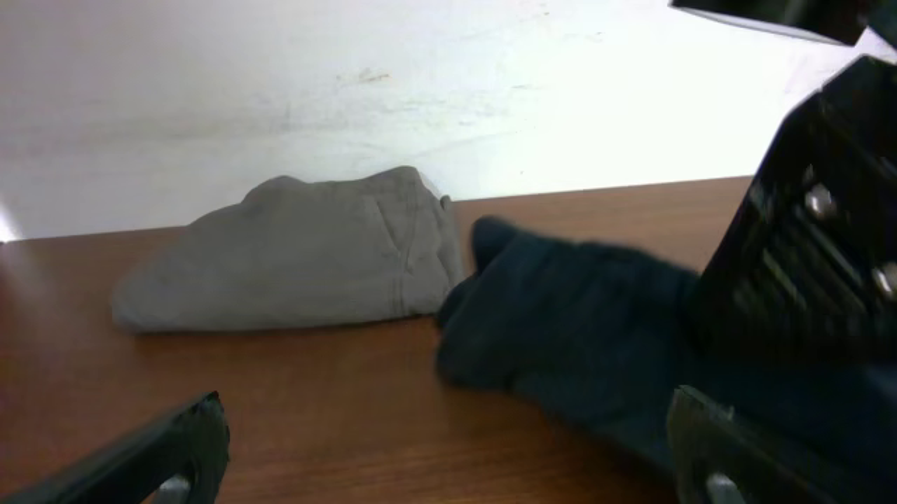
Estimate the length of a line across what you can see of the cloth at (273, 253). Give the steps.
Actual size ~ 31.3 cm
Endpoints: (143, 264), (457, 238)
Size in pixels = sqrt((457 - 143)**2 + (264 - 238)**2) = 315 px
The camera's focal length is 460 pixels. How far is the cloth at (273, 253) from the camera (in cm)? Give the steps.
Distance from the camera = focal length * actual size / size in pixels = 460 * 31.3 / 315 = 45.7 cm
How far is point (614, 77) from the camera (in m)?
0.576
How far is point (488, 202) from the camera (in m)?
0.624
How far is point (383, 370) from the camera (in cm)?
35.7
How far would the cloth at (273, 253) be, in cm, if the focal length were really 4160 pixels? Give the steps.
Distance from the camera = focal length * actual size / size in pixels = 4160 * 31.3 / 315 = 413.4 cm
